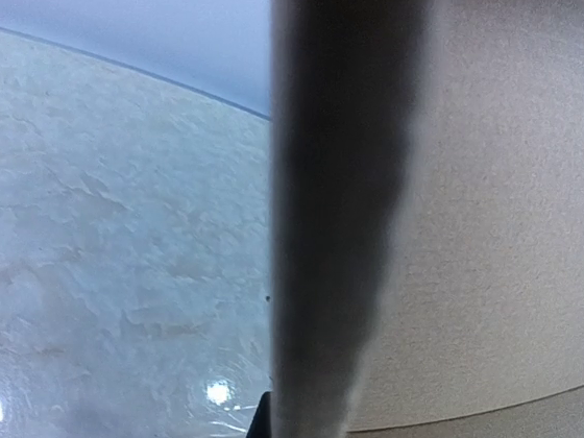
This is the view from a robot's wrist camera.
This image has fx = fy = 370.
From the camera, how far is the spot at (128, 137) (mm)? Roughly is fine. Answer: 335
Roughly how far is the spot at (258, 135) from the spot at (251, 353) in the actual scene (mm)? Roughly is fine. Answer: 320
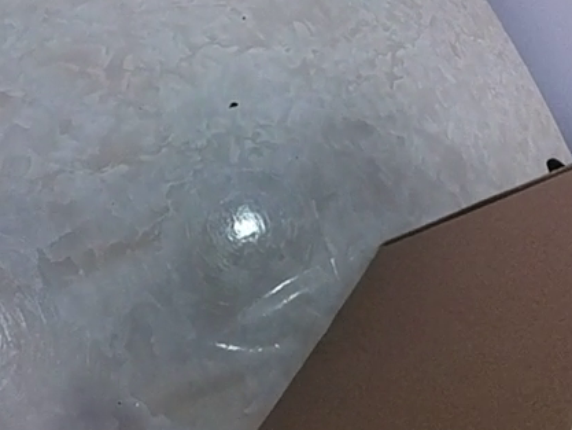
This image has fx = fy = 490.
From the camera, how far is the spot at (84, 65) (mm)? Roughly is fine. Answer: 274
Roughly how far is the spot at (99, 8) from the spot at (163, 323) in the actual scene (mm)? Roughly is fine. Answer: 210
